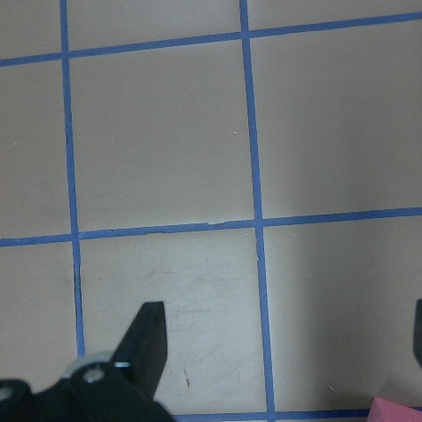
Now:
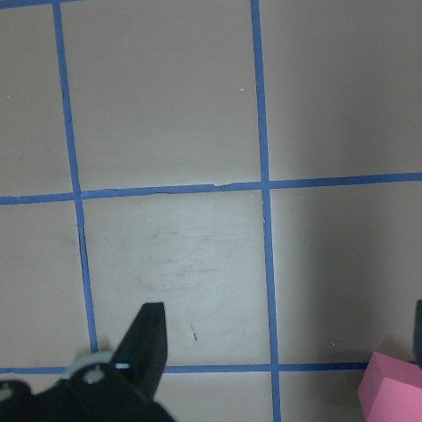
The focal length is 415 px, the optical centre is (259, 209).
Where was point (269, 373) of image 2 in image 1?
[265, 421]
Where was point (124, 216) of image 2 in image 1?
[120, 256]
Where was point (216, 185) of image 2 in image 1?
[211, 224]
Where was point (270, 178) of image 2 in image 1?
[264, 216]
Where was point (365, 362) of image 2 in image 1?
[366, 408]
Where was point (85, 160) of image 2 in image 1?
[84, 202]
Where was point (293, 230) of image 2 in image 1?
[286, 268]
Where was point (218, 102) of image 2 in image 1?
[212, 144]
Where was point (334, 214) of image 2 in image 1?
[328, 250]
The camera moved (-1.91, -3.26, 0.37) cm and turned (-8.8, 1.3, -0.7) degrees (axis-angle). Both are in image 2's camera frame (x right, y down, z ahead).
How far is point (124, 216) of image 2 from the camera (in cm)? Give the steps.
Match in image 1: (120, 256)
Lens distortion: small
Without the rotation = (120, 256) rotated by (8.8, -1.3, 0.7) degrees = (110, 190)
Shift in y = 190 - 216 = -26 px
Pixels from centre = 190 - 209 = -19 px
Depth = (focal length * move down - pixels from centre * move ahead) / shift = (415 * (-3.26) - (-19) * 0.37) / (-26) = (-1352.9 - (-7.03)) / (-26) = -1345.87 / (-26) = 51.8 cm
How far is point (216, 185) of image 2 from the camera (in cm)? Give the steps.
Match in image 1: (211, 224)
Lens distortion: small
Without the rotation = (211, 224) rotated by (8.8, -1.3, 0.7) degrees = (201, 159)
Shift in y = 159 - 185 = -26 px
Pixels from centre = 159 - 209 = -50 px
Depth = (focal length * move down - pixels from centre * move ahead) / shift = (415 * (-3.26) - (-50) * 0.37) / (-26) = (-1352.9 - (-18.5)) / (-26) = -1334.4 / (-26) = 51.3 cm
